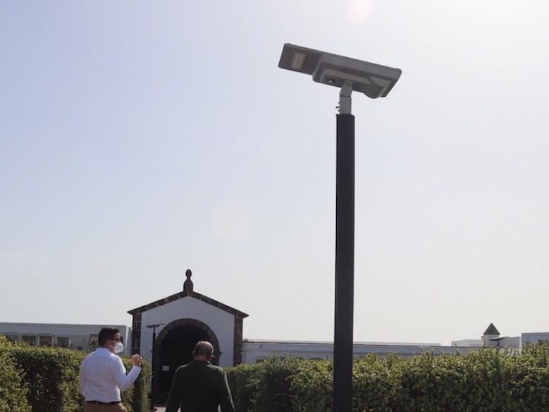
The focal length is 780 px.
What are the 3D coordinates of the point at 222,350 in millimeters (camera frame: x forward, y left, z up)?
(32242, 2172, -6028)

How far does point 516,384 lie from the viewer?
27.2 feet

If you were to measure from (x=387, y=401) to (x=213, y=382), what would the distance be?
6.29 feet

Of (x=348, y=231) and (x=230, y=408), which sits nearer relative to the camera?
(x=348, y=231)

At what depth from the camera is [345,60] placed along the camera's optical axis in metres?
5.91

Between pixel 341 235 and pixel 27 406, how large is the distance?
624 centimetres

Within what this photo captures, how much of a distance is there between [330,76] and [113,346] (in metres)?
3.64

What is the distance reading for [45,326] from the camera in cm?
3084

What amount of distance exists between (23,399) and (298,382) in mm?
3389

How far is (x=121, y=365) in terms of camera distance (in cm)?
770

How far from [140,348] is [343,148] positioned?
89.3 feet

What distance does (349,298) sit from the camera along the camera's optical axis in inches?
215

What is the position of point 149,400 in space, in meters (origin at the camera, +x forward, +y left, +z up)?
(29.79, 4.81, -7.48)

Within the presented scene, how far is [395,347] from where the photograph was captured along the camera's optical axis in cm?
3249

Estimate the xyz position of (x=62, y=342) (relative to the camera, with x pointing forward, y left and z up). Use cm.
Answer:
(3081, 848, -545)

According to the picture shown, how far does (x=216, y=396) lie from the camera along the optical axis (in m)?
7.30

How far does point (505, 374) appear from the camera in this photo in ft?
27.3

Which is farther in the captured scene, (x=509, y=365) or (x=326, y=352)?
(x=326, y=352)

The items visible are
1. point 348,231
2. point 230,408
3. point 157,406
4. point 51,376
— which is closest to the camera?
point 348,231

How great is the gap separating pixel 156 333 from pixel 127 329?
1551 mm

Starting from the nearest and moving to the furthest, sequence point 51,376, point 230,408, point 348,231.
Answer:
1. point 348,231
2. point 230,408
3. point 51,376

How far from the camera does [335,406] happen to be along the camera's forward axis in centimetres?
546
